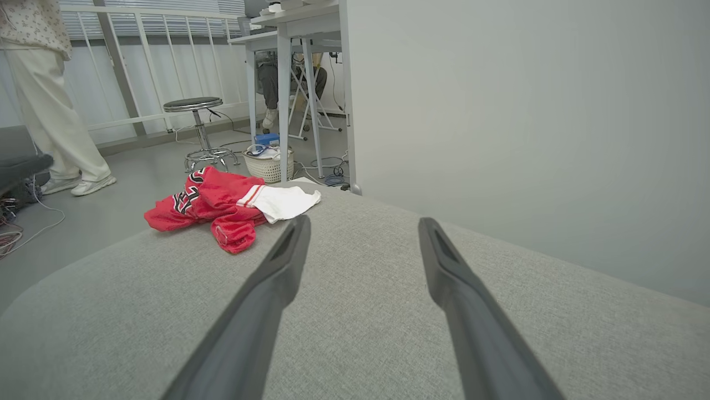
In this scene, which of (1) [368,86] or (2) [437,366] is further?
(1) [368,86]

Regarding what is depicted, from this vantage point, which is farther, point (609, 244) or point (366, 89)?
point (366, 89)

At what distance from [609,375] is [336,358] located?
0.20 meters

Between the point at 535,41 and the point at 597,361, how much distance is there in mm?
455

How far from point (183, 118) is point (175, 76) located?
373 millimetres

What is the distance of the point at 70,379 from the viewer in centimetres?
22.5

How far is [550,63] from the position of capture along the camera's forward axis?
423mm

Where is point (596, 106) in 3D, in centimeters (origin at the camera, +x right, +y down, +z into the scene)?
(37.2, -14.3, 40.5)

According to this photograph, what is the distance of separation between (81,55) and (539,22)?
9.891 feet

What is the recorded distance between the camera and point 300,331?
24.1 cm

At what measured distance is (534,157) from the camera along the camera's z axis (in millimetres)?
486

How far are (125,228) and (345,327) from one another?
148.7 cm

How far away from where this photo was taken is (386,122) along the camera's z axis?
2.244 feet

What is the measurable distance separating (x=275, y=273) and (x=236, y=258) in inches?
11.89

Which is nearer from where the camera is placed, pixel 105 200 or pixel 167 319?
pixel 167 319

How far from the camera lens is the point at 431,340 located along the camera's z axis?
0.22 metres

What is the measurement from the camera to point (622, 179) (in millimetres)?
413

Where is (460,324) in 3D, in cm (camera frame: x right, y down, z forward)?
(2.7, 3.2, 6.9)

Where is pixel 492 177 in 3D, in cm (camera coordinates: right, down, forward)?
(28.2, -4.4, 55.1)

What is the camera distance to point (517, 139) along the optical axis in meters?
0.50

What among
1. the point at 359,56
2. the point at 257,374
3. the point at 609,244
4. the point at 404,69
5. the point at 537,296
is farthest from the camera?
the point at 359,56

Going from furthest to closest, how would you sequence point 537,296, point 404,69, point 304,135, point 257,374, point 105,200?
point 304,135
point 105,200
point 404,69
point 537,296
point 257,374

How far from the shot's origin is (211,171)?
41.1 centimetres
